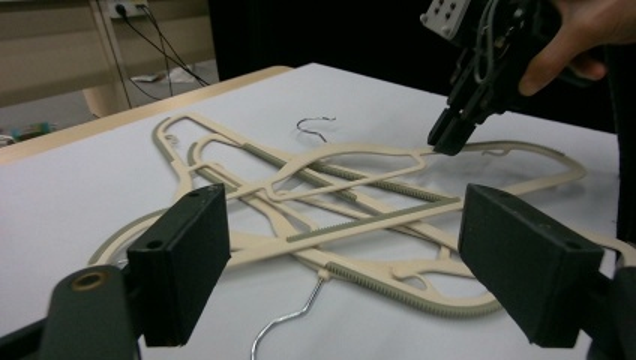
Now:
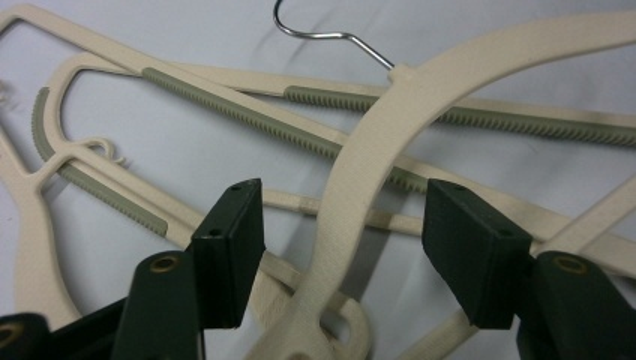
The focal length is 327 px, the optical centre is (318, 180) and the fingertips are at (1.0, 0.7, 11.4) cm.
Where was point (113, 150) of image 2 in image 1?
[222, 167]
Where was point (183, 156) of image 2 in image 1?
[254, 175]
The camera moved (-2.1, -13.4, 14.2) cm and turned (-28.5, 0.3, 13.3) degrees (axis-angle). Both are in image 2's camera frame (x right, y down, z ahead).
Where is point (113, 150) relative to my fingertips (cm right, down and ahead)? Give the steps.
Match in image 1: (222, 167)
Lens distortion: small
Corrected for the turn = (222, 167) rotated by (28.5, -0.3, -13.3) degrees = (185, 15)
Parallax in y = 15 - 150 = -135 px
Pixels from centre = 15 - 180 = -165 px
Depth = (focal length * move down - pixels from centre * move ahead) / parallax = (327 * (-13.4) - (-165) * 14.2) / (-135) = (-4381.8 - (-2343)) / (-135) = -2038.8 / (-135) = 15.1 cm
Right of the camera = (x - centre x) * depth / focal length = (113 - 318) * 15.1 / 327 = -9.5 cm
Down from the camera = (y - centre y) * depth / focal length = (150 - 180) * 15.1 / 327 = -1.4 cm
From the fingertips = (right, down, depth) - fingertips = (-9.5, -1.4, 15.1) - (1.0, 0.7, 11.4) = (-10.5, -2.1, 3.7) cm
Between the fingers? no
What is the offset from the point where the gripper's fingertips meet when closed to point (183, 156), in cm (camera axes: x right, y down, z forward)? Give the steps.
Match in image 1: (254, 175)
Lens distortion: small
Corrected for the turn = (254, 175) rotated by (28.5, -0.3, -13.3) degrees = (223, 16)
Parallax in y = 16 - 156 = -140 px
Pixels from centre = 16 - 180 = -164 px
Depth = (focal length * move down - pixels from centre * move ahead) / parallax = (327 * (-13.4) - (-164) * 14.2) / (-140) = (-4381.8 - (-2328.8)) / (-140) = -2053 / (-140) = 14.7 cm
Right of the camera = (x - centre x) * depth / focal length = (183 - 318) * 14.7 / 327 = -6.1 cm
Down from the camera = (y - centre y) * depth / focal length = (156 - 180) * 14.7 / 327 = -1.1 cm
From the fingertips = (right, down, depth) - fingertips = (-6.1, -1.1, 14.7) - (1.0, 0.7, 11.4) = (-7.1, -1.8, 3.3) cm
Between the fingers? no
